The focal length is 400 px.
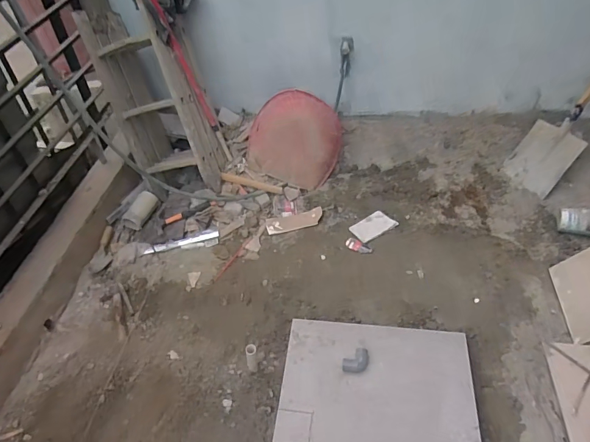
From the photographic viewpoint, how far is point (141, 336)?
147.9cm

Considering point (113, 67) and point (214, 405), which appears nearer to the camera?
point (214, 405)

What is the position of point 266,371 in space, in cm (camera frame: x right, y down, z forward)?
(-9.5, 49.6, 132.4)

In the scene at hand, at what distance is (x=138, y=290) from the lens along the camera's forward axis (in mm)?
1582

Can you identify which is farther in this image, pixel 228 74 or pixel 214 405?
pixel 228 74

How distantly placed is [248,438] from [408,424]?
46.9cm

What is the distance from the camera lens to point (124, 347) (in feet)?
4.740

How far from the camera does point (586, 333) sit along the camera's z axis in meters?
1.300

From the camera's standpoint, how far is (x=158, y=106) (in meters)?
1.875

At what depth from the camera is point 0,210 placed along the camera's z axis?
4.940ft

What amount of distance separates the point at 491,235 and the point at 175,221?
1325 mm

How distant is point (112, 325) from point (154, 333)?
0.542ft

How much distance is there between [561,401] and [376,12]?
153.1 centimetres

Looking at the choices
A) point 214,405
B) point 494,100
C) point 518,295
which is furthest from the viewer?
point 494,100

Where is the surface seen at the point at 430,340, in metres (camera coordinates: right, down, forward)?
(0.430, 0.382, 1.284)

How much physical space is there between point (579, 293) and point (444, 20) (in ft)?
3.854

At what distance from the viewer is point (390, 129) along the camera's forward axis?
6.278ft

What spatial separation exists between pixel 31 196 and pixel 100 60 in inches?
24.26

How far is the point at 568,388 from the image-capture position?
1107mm

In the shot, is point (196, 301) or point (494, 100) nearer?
point (196, 301)

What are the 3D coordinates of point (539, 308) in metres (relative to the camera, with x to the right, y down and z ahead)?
(0.839, 0.303, 1.385)

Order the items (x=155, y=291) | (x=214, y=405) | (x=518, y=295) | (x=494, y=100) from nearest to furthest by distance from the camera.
(x=214, y=405)
(x=518, y=295)
(x=155, y=291)
(x=494, y=100)

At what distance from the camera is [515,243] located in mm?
1565
